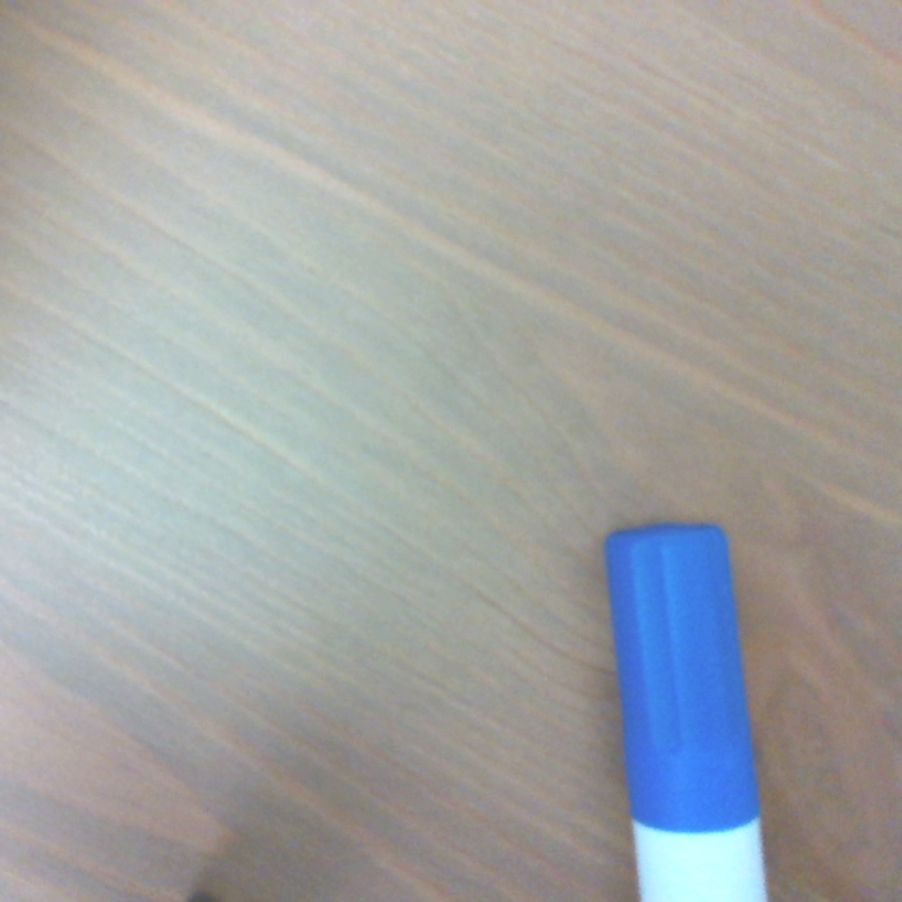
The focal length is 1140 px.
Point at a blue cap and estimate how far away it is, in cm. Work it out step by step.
Pixel: (681, 698)
Endpoints: (664, 525), (698, 831)
Size in the image = sqrt((698 - 664)**2 + (831 - 525)**2) = 308 px
Physical size ~ 3.7 cm
Distance = focal length * physical size / size in the image = 1140 * 3.7 / 308 = 13.7 cm
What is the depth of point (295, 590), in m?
0.153
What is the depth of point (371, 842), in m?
0.154
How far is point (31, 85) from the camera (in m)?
0.151
